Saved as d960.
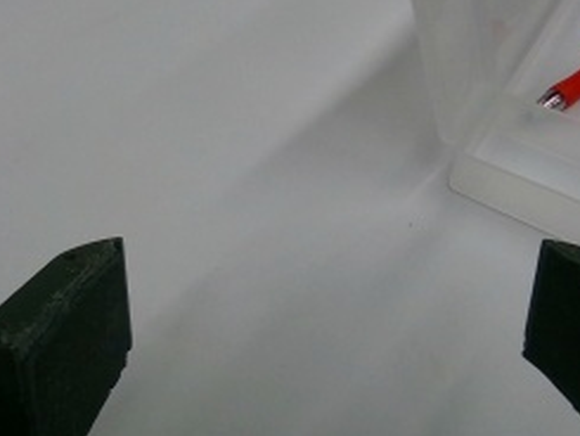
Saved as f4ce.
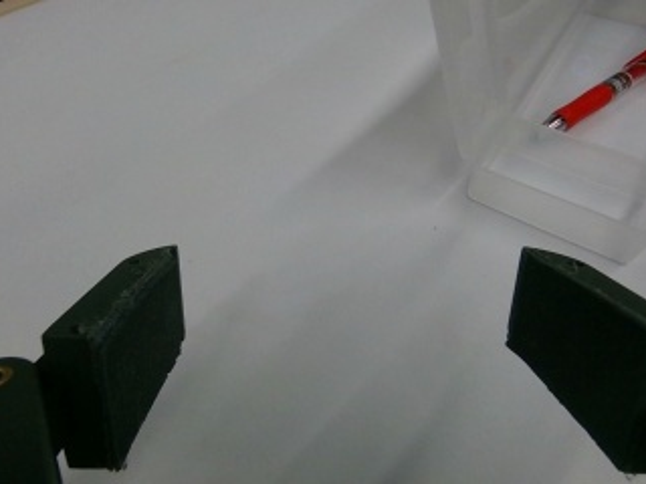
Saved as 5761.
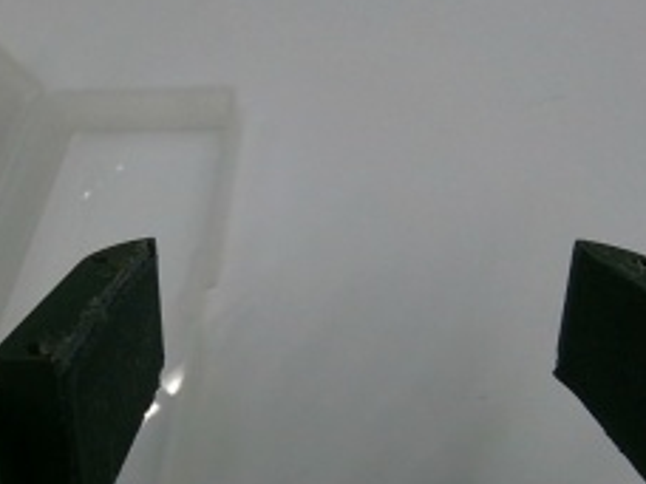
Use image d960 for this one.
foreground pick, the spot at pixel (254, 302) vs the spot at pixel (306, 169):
spot at pixel (254, 302)
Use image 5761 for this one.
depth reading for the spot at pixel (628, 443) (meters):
0.088
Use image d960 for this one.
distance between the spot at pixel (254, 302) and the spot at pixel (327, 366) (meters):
0.033
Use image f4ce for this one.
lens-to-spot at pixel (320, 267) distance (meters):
0.183
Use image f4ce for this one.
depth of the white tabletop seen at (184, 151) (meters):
0.227
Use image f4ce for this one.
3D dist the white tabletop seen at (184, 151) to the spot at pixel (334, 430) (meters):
0.157
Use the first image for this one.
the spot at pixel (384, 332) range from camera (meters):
0.165
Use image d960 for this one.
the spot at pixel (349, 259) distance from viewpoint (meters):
0.183
